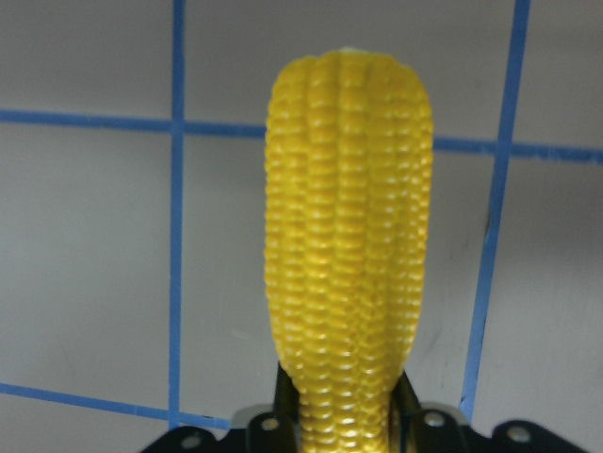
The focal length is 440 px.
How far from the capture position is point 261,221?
0.332m

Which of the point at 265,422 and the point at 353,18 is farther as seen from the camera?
the point at 353,18

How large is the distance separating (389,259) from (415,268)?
11 millimetres

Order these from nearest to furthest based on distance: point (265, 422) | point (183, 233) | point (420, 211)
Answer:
point (265, 422), point (420, 211), point (183, 233)

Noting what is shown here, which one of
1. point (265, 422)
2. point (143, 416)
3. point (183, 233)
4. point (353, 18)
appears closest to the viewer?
point (265, 422)

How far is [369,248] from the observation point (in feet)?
0.421

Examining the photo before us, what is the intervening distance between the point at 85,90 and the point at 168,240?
0.426ft

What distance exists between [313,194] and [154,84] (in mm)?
247

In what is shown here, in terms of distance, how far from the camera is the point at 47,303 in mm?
366

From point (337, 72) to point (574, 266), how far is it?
0.269m

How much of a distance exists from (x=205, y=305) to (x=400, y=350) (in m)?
0.239

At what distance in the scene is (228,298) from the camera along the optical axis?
13.59 inches

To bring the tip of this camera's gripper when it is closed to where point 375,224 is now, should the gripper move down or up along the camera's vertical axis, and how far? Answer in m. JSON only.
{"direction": "up", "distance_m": 0.059}

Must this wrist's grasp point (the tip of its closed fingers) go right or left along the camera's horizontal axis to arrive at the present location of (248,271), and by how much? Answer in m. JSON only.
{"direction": "left", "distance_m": 0.057}

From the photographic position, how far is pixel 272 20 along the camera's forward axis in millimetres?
307

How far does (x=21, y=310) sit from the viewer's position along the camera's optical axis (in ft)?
1.215

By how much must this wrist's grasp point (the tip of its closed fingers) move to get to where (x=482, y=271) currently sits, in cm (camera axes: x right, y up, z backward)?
(11.7, 2.5, -15.8)

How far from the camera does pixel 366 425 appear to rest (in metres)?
0.136

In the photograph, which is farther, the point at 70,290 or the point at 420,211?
the point at 70,290

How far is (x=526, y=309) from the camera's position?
1.046ft

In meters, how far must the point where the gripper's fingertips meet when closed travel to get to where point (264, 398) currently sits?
0.217

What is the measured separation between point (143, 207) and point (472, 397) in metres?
0.294

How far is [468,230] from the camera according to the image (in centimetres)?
31.5

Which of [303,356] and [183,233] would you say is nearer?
[303,356]

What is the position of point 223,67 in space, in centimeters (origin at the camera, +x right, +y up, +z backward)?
(-5.9, 11.5, -31.6)

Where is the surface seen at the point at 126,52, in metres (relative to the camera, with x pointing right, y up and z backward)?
(-0.133, 0.129, -0.323)

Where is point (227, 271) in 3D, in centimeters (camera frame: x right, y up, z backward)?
(-6.1, -3.6, -34.2)
